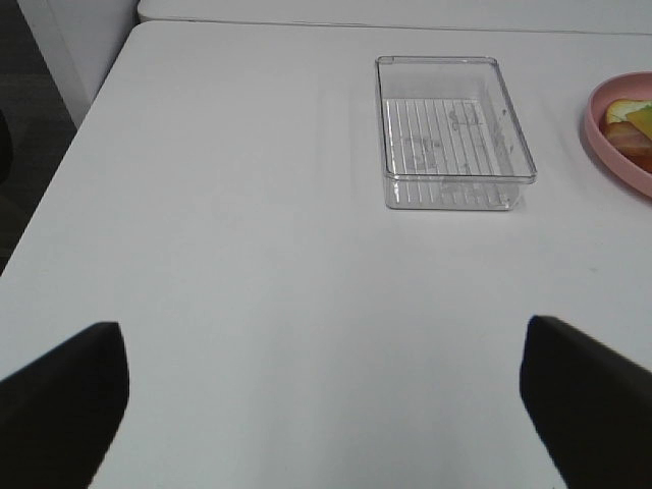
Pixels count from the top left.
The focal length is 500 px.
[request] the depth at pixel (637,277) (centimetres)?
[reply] Pixel (637,277) has a depth from the camera of 43.4cm.
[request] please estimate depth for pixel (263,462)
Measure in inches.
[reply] The distance between the lens and pixel (263,462) is 13.0in.
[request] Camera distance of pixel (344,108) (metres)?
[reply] The distance from the camera to pixel (344,108) is 0.577m.
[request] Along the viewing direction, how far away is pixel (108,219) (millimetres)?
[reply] The range from the camera to pixel (108,219) is 463mm.
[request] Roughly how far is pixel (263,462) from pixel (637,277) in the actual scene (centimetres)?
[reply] Straight-line distance, pixel (263,462) to pixel (637,277): 34.2cm.
